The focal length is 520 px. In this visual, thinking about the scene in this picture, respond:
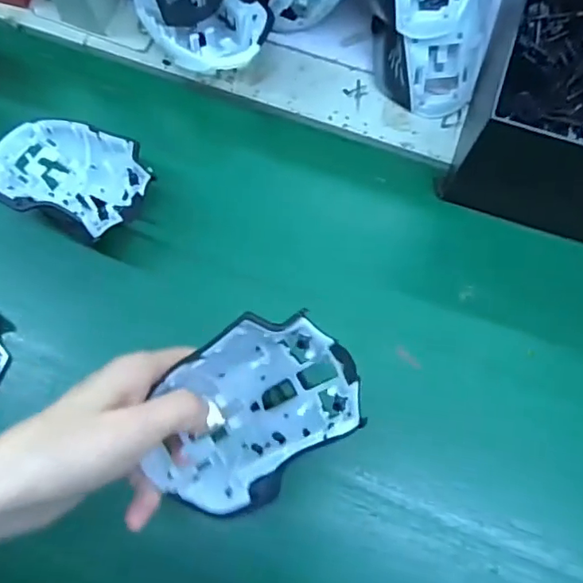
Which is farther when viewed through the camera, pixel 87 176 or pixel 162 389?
pixel 87 176

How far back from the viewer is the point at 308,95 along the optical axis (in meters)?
0.40

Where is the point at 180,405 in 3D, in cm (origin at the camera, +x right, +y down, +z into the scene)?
(-4.9, 5.1, 22.8)

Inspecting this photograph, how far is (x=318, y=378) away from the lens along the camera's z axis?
9.82 inches

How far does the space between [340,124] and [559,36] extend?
0.17 metres

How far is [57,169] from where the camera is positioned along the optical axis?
0.36m

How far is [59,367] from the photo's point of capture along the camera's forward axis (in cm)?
35.0

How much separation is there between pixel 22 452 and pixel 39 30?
351 millimetres

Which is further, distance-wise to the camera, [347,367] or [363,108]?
[363,108]

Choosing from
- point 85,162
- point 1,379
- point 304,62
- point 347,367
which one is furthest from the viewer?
point 304,62

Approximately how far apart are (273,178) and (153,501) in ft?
0.80

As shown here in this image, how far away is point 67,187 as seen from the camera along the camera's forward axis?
1.194ft

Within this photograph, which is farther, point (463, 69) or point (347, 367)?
point (463, 69)

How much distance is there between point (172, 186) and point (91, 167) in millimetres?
57

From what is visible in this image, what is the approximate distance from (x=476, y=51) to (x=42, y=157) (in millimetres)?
302

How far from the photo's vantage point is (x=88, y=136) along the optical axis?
0.36 metres

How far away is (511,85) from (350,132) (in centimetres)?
10.9

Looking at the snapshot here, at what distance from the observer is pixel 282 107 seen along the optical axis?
1.289ft

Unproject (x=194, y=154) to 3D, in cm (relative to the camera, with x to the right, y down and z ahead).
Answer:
(-7.2, -9.9, 38.8)

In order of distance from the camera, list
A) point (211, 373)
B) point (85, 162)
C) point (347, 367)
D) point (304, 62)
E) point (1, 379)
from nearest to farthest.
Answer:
point (347, 367)
point (211, 373)
point (1, 379)
point (85, 162)
point (304, 62)

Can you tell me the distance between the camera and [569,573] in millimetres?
299

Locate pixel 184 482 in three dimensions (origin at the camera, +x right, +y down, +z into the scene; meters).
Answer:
(-0.053, 0.095, 0.251)

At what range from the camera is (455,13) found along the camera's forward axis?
1.147 feet
